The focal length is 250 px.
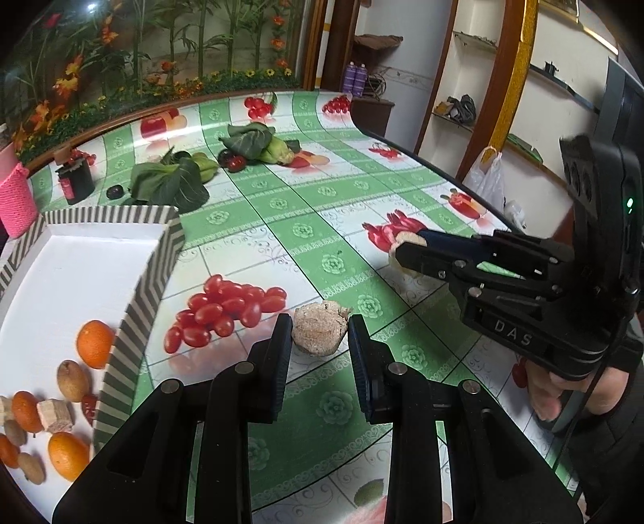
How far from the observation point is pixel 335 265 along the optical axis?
0.696 feet

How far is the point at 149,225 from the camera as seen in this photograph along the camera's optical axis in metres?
0.18

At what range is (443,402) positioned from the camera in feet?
0.22

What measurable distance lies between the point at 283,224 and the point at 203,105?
332mm

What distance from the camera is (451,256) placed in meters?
0.13

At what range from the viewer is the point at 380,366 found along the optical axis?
0.272ft

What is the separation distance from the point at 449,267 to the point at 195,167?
277 mm

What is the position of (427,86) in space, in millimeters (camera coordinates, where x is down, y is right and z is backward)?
(-1098, 671, -1141)

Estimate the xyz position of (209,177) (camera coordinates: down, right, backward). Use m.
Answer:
(-0.110, -0.140, -0.282)

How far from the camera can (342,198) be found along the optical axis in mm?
293

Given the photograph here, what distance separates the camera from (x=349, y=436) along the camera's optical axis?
118 millimetres

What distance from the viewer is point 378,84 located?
1.30 m

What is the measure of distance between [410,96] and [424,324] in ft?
5.41

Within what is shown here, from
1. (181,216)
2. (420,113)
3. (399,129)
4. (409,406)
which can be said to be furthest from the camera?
(399,129)

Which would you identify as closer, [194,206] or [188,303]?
[188,303]

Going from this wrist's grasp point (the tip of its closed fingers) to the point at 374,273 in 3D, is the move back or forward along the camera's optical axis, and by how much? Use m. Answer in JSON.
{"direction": "forward", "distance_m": 0.081}

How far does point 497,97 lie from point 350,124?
0.97m

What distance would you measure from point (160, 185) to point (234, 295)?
0.17 metres

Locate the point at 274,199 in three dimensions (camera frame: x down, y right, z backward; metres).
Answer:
(-0.072, -0.050, -0.270)

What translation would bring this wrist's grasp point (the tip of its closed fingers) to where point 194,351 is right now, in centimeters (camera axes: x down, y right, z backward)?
(2.2, -8.1, -0.8)

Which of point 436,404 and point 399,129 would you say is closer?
point 436,404

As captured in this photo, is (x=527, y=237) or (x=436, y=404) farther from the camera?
(x=527, y=237)

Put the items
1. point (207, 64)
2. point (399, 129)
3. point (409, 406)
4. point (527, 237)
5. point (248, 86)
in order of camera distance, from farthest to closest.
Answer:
point (399, 129), point (248, 86), point (207, 64), point (527, 237), point (409, 406)

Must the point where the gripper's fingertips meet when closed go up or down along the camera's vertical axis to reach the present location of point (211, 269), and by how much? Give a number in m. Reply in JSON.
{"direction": "up", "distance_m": 0.030}

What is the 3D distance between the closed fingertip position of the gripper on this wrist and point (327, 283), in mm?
69

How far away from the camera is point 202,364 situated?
13.5 cm

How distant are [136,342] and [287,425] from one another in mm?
104
